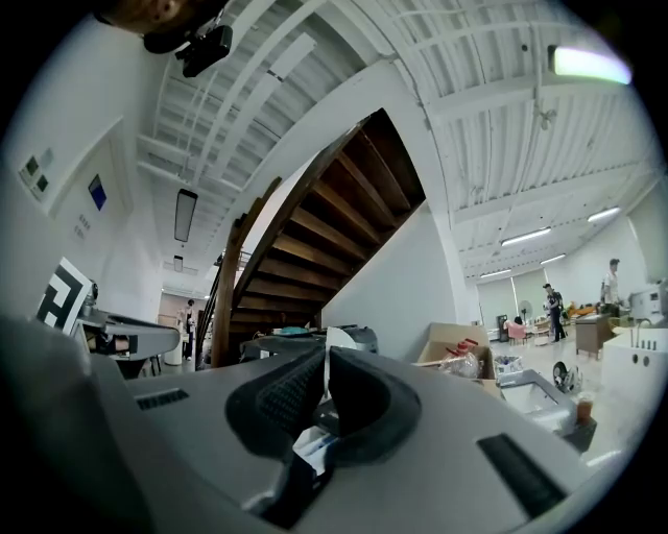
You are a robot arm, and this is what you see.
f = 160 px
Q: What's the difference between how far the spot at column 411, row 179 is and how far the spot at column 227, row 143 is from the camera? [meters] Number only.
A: 0.62
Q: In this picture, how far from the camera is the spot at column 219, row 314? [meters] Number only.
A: 1.38
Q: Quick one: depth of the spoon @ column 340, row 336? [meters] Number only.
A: 0.13
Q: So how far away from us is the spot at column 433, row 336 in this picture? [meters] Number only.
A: 1.26
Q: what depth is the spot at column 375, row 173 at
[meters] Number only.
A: 1.24
